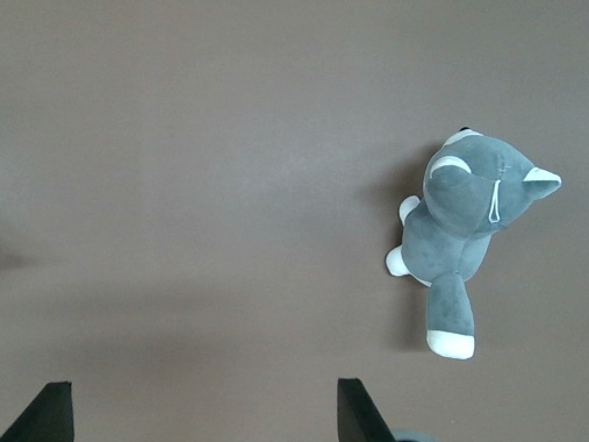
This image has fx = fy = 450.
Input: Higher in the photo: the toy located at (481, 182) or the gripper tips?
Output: The toy located at (481, 182)
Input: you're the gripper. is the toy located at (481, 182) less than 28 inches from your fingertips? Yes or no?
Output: Yes
